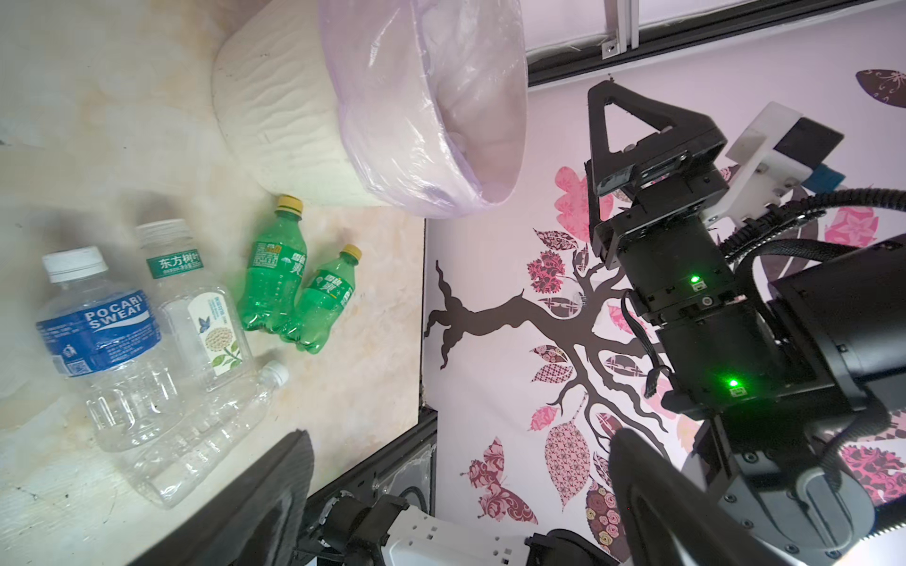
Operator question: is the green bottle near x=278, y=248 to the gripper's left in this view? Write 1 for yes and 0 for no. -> 1
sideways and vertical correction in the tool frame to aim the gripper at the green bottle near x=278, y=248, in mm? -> 211 mm left, 61 mm down
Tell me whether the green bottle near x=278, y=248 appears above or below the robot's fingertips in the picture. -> Above
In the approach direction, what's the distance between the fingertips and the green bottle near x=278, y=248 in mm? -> Approximately 291 mm
